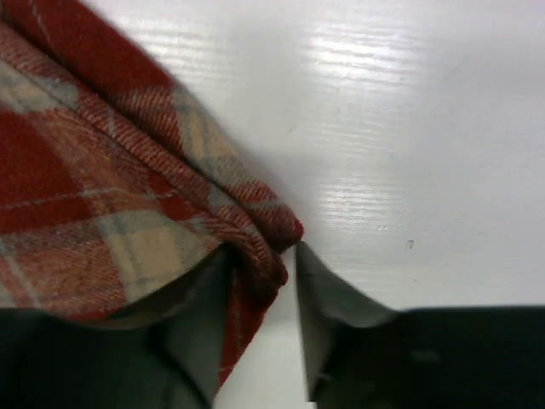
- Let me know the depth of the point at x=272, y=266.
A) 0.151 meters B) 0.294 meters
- A
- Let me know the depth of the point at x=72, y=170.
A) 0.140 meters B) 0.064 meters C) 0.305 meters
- A
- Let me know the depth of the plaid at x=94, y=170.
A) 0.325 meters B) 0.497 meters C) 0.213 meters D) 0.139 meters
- D
